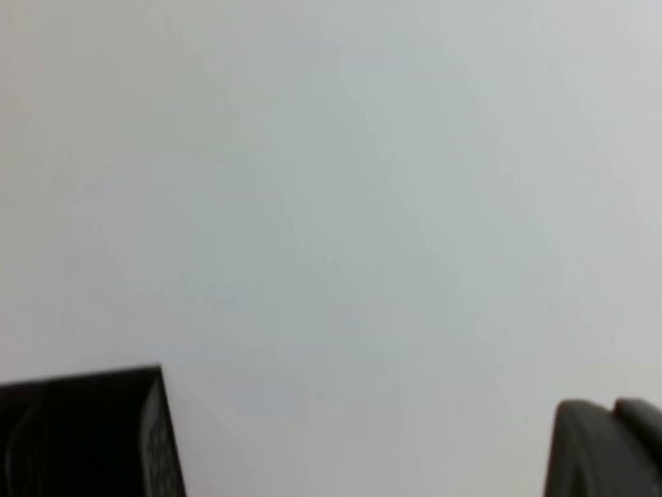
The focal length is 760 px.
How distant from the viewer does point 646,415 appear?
10.7 centimetres

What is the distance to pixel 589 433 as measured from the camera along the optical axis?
102mm

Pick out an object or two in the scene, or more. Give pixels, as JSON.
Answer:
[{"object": "wall", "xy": [307, 145]}]

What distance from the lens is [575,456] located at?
4.02 inches

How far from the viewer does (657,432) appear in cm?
10.2
